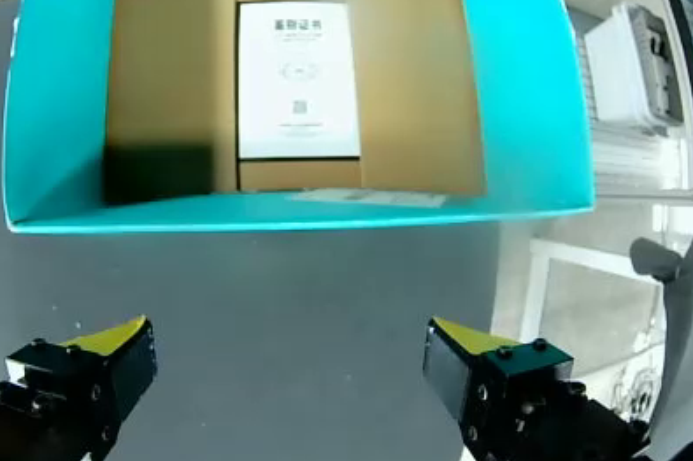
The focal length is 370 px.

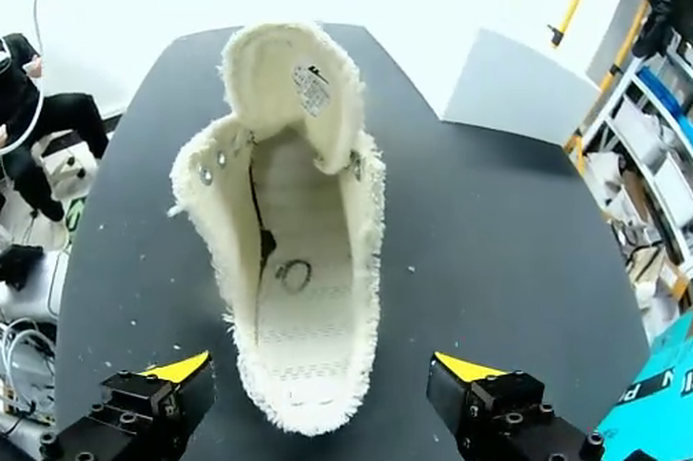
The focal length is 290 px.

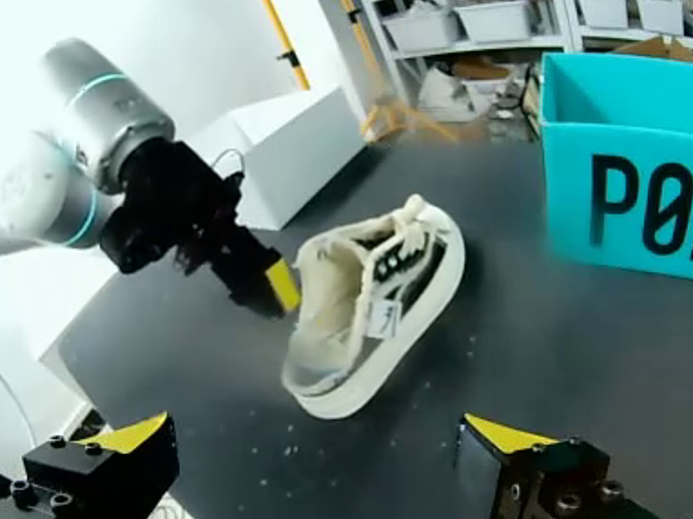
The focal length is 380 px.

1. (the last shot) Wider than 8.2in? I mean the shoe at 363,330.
no
